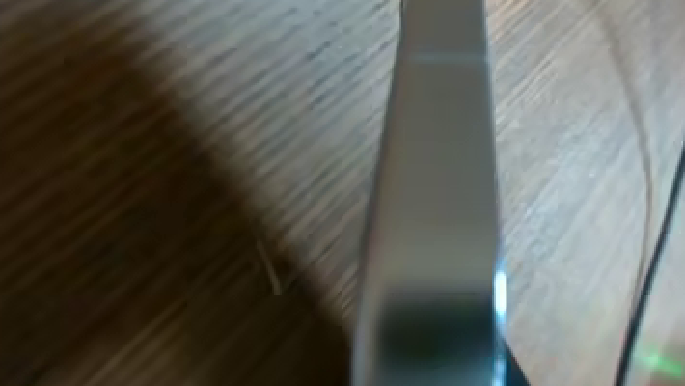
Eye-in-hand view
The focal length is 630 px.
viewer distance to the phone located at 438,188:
0.065 metres
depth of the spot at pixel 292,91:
0.115 metres
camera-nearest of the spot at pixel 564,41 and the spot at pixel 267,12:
The spot at pixel 267,12
